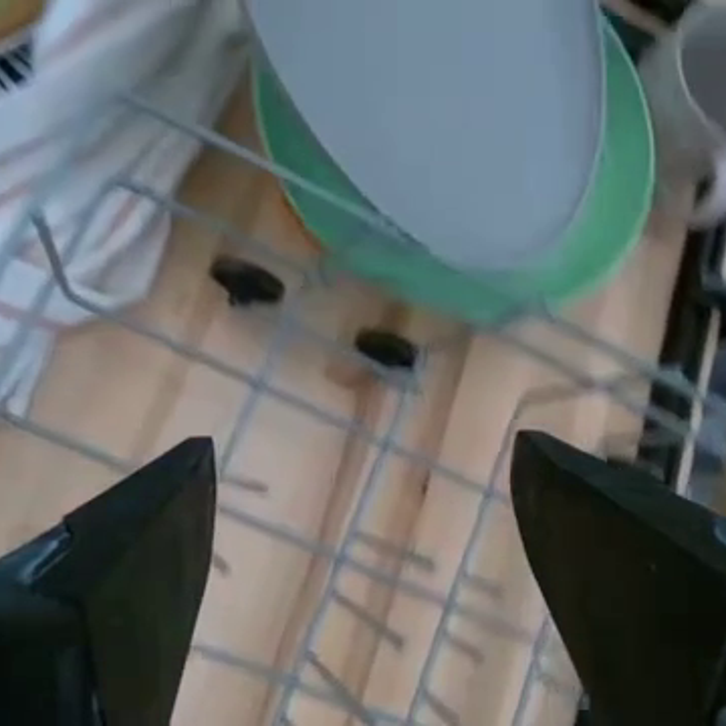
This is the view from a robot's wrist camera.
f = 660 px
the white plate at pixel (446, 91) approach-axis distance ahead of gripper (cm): 28.2
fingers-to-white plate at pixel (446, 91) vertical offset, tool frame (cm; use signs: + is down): -6.8
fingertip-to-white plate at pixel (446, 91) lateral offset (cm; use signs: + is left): -6.5
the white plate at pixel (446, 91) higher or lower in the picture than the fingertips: higher
